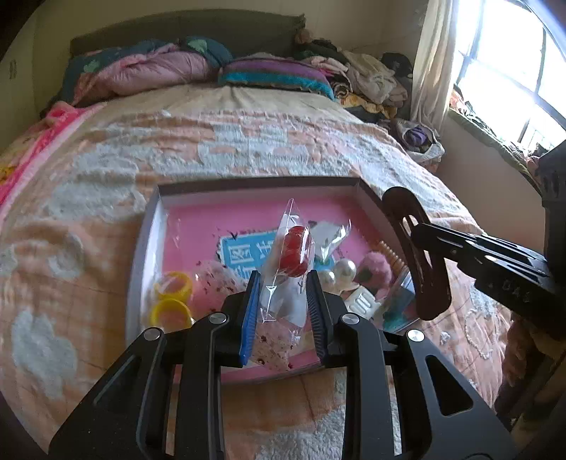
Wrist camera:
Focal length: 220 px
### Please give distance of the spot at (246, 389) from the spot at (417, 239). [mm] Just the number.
178

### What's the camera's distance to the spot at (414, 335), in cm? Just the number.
6

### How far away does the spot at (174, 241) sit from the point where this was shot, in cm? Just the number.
23

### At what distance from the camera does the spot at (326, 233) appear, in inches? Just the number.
10

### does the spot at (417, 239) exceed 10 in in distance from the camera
No

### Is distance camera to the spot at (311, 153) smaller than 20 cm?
No

